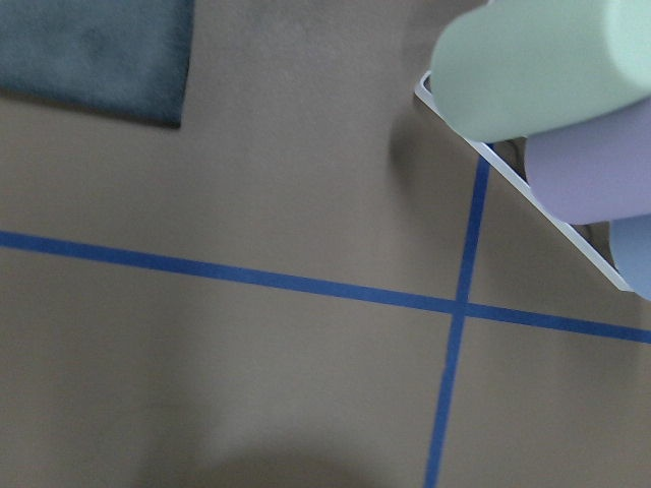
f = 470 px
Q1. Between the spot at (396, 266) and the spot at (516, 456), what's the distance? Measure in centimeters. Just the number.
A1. 16.9

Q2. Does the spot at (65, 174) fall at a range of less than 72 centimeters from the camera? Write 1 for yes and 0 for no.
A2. 1

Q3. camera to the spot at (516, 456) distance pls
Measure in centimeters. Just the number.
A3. 34.8

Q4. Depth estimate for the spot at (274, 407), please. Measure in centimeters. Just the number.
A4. 32.2

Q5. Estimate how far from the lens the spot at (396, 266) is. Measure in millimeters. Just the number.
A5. 335

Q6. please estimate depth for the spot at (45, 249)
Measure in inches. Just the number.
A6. 11.8

